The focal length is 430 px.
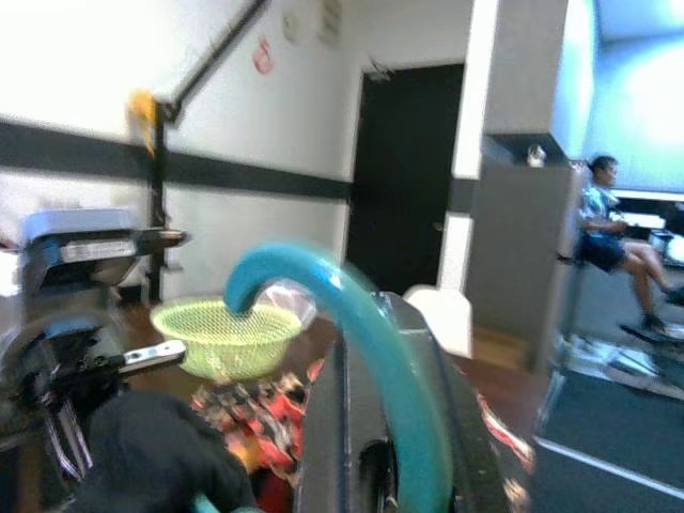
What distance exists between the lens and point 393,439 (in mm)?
63

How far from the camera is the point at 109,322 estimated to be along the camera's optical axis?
0.281 metres

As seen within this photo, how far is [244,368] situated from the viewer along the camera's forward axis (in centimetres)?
80.4

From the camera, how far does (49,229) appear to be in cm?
23.0

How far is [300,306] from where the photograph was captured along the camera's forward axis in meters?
1.058

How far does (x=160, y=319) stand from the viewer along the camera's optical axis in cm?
87.3

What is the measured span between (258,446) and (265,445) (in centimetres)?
1.1

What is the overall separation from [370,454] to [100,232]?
24.0 cm

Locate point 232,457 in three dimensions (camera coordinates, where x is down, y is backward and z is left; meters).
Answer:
(0.119, -0.247, 0.063)

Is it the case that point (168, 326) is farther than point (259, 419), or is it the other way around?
point (168, 326)

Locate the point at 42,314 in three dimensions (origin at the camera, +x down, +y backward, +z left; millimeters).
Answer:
(37, -251, 175)

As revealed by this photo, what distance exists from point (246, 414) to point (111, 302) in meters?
0.320

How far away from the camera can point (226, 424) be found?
0.580 meters

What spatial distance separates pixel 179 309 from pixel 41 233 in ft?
2.379

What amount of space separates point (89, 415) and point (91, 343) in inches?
1.67

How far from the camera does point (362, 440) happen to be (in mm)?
68

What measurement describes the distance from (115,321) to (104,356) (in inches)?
1.08

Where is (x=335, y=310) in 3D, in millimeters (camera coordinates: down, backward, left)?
(9, -67, 1)

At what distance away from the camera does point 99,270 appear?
261mm
